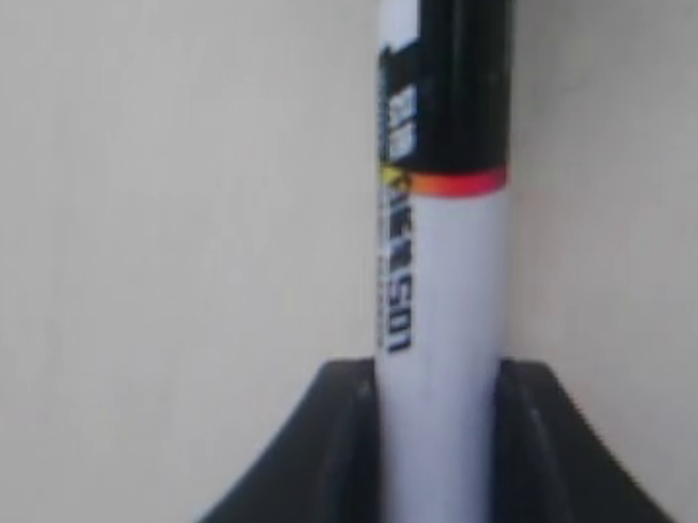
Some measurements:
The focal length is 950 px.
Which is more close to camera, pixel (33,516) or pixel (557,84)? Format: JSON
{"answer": "pixel (557,84)"}

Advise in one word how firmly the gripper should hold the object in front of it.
Gently

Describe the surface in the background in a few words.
A plain, pale greyish surface

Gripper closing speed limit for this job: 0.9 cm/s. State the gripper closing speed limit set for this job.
0.9 cm/s

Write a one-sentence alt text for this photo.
A white and black marker with a red-orange band lies in front of dark gripper fingers on a pale surface.

